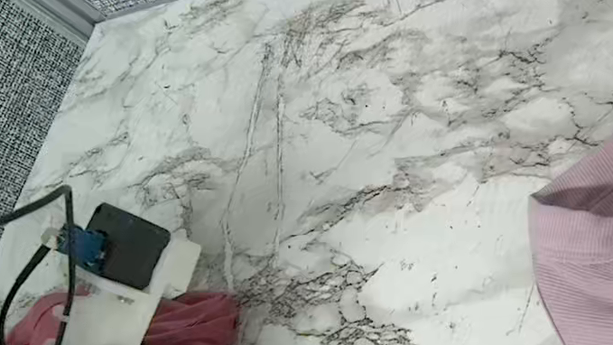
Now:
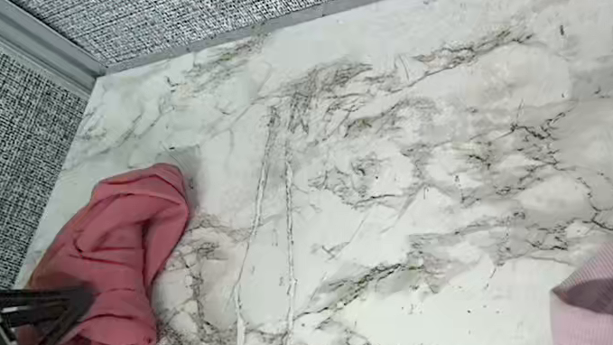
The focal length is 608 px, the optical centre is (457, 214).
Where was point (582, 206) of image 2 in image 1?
[565, 124]
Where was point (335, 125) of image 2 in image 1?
[327, 58]
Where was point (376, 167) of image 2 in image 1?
[365, 96]
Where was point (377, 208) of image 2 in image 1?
[366, 134]
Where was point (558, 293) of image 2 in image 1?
[537, 198]
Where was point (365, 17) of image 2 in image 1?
out of view
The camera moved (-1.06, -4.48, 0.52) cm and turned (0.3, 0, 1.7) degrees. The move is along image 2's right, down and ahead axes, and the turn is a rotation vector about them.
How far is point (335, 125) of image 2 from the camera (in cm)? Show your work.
Match in image 1: (327, 58)
Lens distortion: small, but non-square pixels can throw off triangulation
Depth ≈ 48.6 cm
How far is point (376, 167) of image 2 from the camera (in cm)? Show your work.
Match in image 1: (365, 96)
Lens distortion: small, but non-square pixels can throw off triangulation
Depth ≈ 44.7 cm
